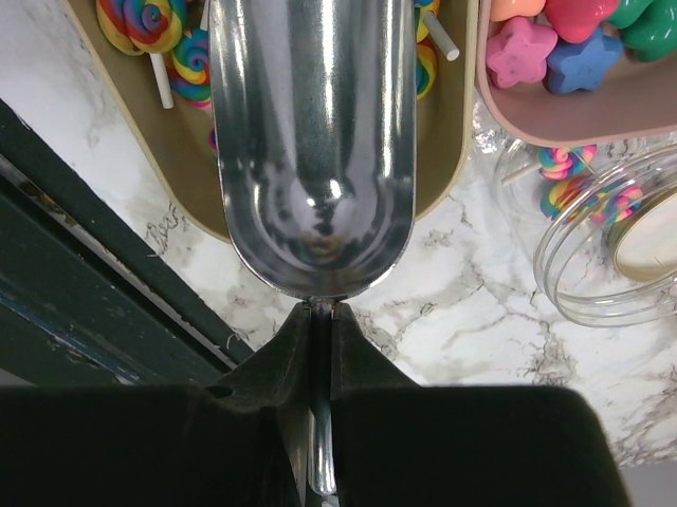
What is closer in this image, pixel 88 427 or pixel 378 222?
pixel 88 427

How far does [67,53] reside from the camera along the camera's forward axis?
0.15 meters

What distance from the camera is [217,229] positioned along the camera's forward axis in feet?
0.48

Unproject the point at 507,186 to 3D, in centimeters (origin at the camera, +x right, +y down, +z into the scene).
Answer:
(8.1, -3.4, 20.1)

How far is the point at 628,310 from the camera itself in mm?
285

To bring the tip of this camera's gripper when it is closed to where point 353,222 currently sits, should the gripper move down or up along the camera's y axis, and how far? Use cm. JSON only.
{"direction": "up", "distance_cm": 3.0}

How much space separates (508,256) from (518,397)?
220 millimetres

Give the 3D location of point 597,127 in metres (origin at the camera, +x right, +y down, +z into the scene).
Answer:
(0.086, -0.043, 0.138)

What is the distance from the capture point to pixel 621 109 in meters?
0.14

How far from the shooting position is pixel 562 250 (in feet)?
0.77

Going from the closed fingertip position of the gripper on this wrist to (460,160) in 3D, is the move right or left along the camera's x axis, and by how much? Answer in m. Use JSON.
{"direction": "right", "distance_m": 0.044}

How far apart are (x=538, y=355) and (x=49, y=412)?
0.35 meters

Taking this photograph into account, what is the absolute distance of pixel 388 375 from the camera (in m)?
0.08

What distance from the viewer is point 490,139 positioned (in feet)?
0.60

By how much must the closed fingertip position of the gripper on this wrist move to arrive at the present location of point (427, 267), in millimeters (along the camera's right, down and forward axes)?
(56, -13, 91)

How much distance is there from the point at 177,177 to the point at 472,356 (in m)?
0.25

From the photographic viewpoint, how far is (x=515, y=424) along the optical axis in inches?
1.28

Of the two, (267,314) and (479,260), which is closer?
(479,260)

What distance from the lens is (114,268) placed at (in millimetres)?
234

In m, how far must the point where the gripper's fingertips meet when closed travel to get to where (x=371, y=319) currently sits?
0.13

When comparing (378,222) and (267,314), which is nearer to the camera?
(378,222)

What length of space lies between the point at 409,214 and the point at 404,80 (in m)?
0.04

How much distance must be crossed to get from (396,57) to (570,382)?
0.35 meters

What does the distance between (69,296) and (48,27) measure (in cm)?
15.4

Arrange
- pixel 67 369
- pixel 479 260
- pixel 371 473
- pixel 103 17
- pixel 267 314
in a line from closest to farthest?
pixel 371 473, pixel 103 17, pixel 479 260, pixel 267 314, pixel 67 369

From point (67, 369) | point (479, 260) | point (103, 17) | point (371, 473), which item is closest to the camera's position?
point (371, 473)

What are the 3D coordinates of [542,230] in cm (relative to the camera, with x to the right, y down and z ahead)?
(10.9, -1.4, 22.5)
